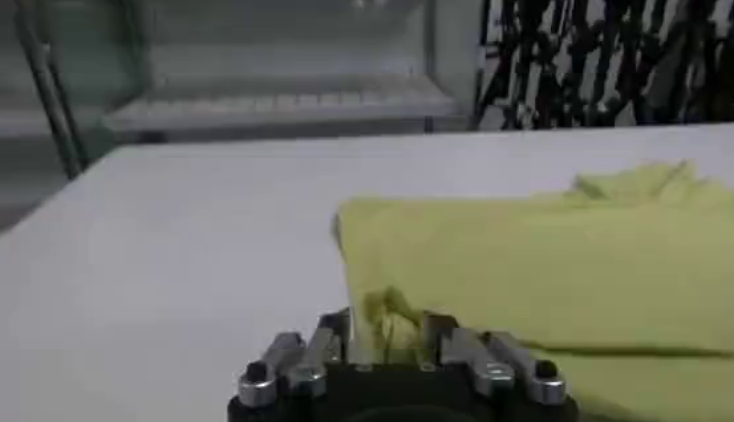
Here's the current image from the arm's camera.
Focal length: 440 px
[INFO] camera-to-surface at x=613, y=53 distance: 4.4 ft
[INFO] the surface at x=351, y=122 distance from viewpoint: 4.8 ft
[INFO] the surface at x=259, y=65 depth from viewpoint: 4.6 ft
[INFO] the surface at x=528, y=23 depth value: 4.0 ft
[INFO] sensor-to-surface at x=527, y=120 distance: 4.1 ft
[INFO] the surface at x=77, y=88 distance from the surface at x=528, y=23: 3.8 ft
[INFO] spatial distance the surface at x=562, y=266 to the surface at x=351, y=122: 3.8 ft
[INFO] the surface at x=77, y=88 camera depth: 3.3 ft
